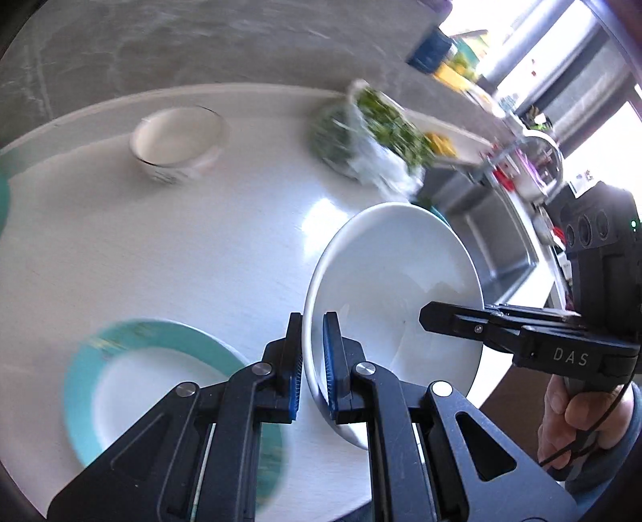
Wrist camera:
countertop in view ... Yes
teal-rimmed plate pixel ... 120,361
white bowl visible ... Yes
